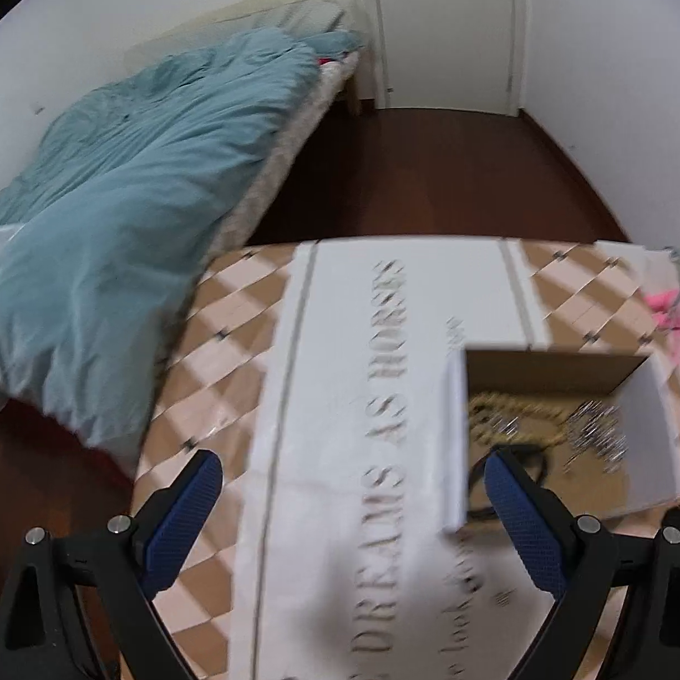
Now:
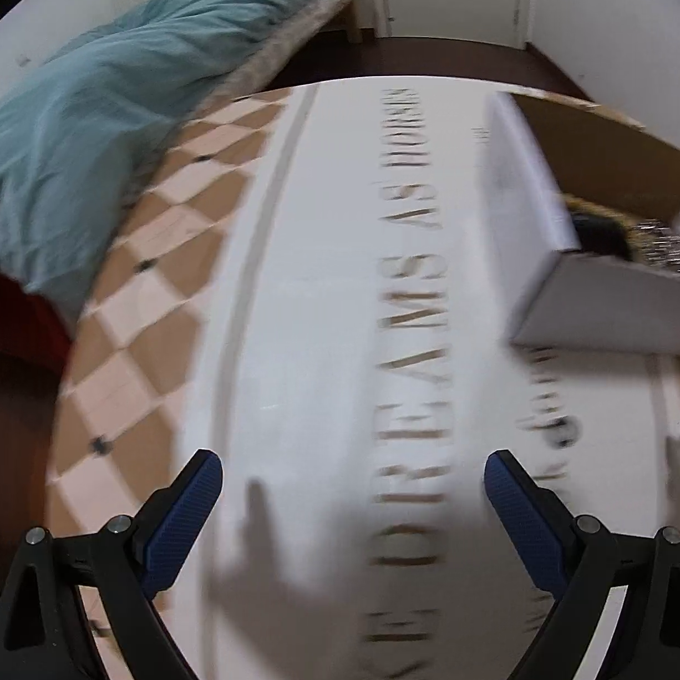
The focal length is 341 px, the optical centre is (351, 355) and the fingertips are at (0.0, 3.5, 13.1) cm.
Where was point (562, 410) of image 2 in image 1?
[473, 570]
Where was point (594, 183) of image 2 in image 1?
[537, 380]
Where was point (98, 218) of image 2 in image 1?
[142, 389]
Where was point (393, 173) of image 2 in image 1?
[376, 386]
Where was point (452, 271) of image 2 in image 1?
[409, 477]
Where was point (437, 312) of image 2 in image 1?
[395, 511]
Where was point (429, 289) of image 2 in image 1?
[391, 493]
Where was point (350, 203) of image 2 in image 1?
[342, 417]
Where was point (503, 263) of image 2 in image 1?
[445, 475]
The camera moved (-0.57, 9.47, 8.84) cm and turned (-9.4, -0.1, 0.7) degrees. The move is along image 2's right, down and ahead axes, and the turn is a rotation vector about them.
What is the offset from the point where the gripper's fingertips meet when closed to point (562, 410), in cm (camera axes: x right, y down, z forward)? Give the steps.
Same point in image 1: (473, 570)
Lens distortion: noticeable, but triangulation still works here
With the camera's turn undone = (473, 570) rotated by (9.4, 0.1, -0.7) degrees = (466, 497)
Shift in x = 466 − 562 = -96 px
Pixels from centre = 466 − 351 = 115 px
Depth = (focal length × move right − pixels from centre × move ahead) / shift = (341 × (-0.57) − 115 × 8.84) / (-96) = (-194.37 − 1016.6) / (-96) = -1210.97 / (-96) = 12.6 cm
Right of the camera ≈ 9.2 cm
Down from the camera ≈ 2.4 cm
From the fingertips = (right, down, depth) − fingertips = (9.2, 2.4, 12.6) − (0.0, 3.5, 13.1) = (9.2, -1.1, -0.5) cm
Between the fingers? no
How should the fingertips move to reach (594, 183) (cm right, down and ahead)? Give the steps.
Same point in image 1: (537, 380)
Lens distortion: too large to triangulate
Depth by eye ≈ 16.0 cm
Right of the camera ≈ 15.9 cm
Down from the camera ≈ -11.3 cm
From the fingertips = (right, down, depth) − fingertips = (15.9, -11.3, 16.0) − (0.0, 3.5, 13.1) = (15.9, -14.8, 2.9) cm
Between the fingers? no
